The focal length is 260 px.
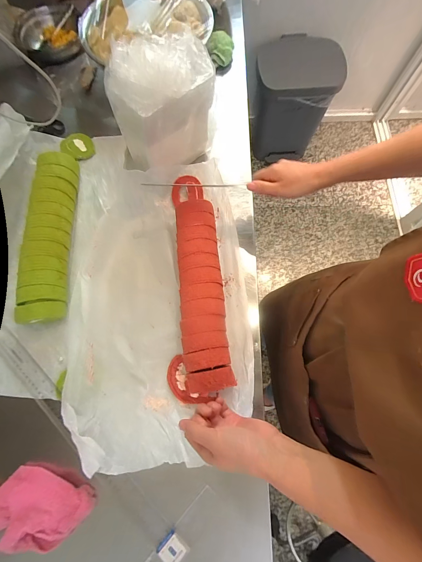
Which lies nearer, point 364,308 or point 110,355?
point 364,308

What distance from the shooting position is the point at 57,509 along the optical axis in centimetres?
40.7

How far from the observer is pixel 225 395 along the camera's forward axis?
456 mm

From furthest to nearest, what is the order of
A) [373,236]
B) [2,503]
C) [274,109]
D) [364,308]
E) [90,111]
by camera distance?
[373,236]
[274,109]
[90,111]
[2,503]
[364,308]

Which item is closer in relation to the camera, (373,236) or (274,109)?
(274,109)

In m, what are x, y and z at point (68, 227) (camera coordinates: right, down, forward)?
(-0.298, -0.111, 0.541)

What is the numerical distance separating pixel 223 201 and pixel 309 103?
995mm

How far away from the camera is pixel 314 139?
5.335 ft

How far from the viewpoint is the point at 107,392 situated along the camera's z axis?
47.3 centimetres

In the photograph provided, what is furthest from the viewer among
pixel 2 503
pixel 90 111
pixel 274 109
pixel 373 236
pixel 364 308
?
pixel 373 236

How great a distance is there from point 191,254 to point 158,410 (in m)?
0.280

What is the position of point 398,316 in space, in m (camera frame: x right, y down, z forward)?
(0.169, 0.032, 0.234)

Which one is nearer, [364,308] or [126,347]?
[364,308]

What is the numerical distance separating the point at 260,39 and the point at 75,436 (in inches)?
61.60

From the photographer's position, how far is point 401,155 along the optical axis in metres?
0.356

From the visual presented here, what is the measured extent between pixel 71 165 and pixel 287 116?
1126mm

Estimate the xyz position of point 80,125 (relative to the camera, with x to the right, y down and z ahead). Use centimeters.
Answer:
(-35.0, -41.8, 69.6)

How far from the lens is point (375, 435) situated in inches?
9.05

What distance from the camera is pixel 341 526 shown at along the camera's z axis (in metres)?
0.248

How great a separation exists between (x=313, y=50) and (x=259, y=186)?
1182mm

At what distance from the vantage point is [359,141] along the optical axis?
63.92 inches

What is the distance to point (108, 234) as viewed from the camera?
53.1 centimetres

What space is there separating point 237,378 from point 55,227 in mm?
460
